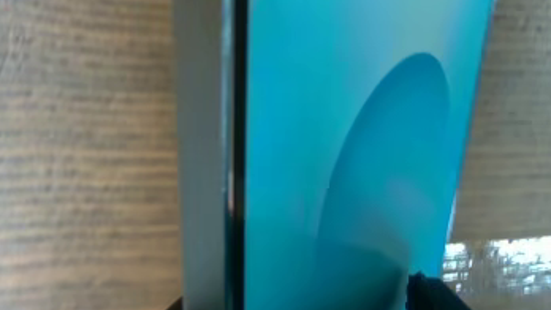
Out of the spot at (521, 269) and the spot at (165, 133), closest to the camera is the spot at (165, 133).
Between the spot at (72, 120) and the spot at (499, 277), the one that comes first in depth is the spot at (72, 120).
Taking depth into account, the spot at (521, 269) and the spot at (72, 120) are 0.112 m apart.
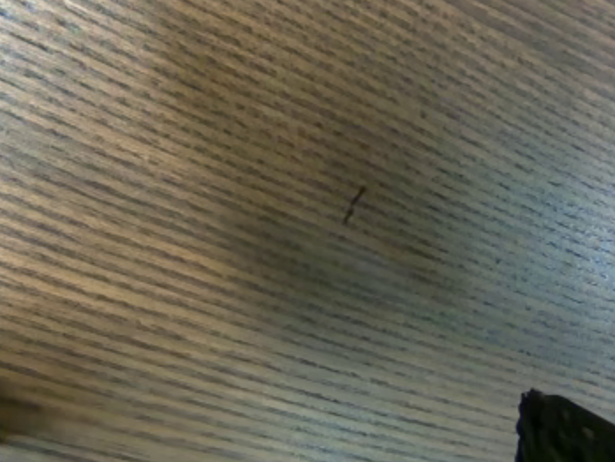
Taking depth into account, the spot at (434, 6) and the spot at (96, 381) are 0.086 m apart.
